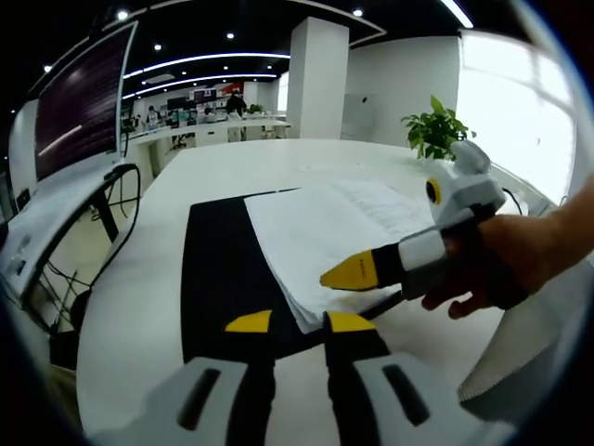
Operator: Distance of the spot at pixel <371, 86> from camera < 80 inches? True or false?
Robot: false
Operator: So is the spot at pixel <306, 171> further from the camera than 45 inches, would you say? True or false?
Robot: false
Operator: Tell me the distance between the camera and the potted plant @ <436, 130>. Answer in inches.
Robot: 27.1 inches
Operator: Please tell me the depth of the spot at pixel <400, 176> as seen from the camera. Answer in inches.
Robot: 23.9 inches
